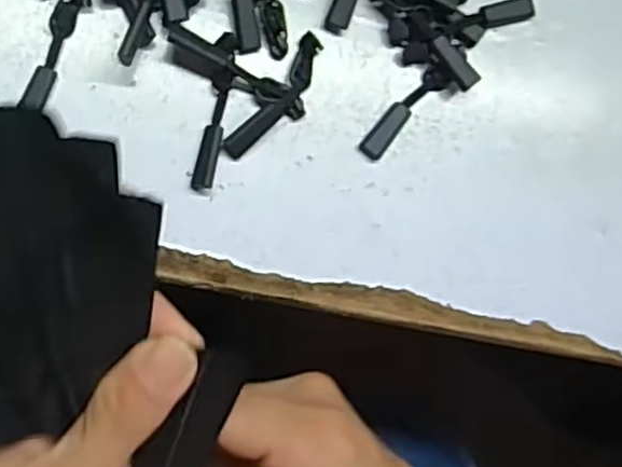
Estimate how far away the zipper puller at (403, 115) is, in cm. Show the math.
Edge pixels: (443, 71), (363, 155)
Physical span ≈ 4.5 cm
Apparent span = √((443 − 363)² + (155 − 71)²) = 116 px
Focal length ≈ 740 px
Distance from the camera = focal length × physical span ÷ apparent span = 740 × 4.5 ÷ 116 = 28.7 cm
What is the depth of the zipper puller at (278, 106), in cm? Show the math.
Edge pixels: (321, 45), (233, 160)
Physical span ≈ 5.5 cm
Apparent span = √((321 − 233)² + (160 − 45)²) = 145 px
Distance from the camera = focal length × physical span ÷ apparent span = 740 × 5.5 ÷ 145 = 28.1 cm
